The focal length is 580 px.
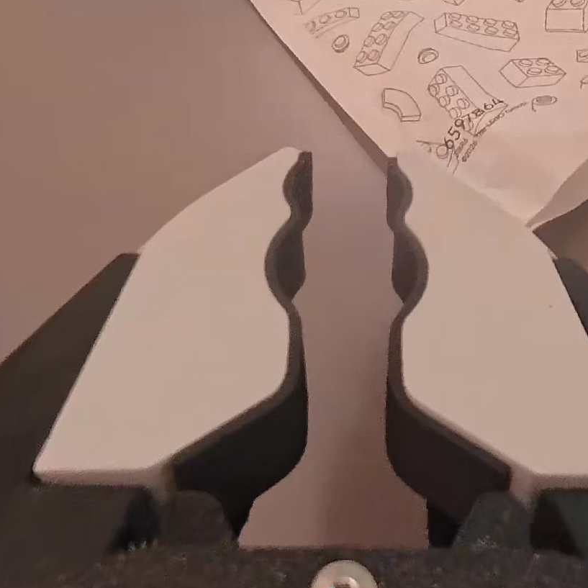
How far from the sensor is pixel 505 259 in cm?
9.1

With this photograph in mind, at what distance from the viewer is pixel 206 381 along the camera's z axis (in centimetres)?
7.7

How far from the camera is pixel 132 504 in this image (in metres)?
0.07

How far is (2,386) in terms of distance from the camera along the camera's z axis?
0.08 m

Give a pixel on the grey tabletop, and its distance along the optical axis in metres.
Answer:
(0,33), 0.260 metres

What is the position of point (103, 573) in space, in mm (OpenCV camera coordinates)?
(-16, 23, 57)

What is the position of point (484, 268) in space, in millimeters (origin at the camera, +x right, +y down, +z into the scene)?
(31, -5, 90)

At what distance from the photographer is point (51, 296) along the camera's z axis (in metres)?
0.23

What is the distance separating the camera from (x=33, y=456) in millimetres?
71

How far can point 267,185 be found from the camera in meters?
0.11

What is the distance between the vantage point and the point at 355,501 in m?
0.19
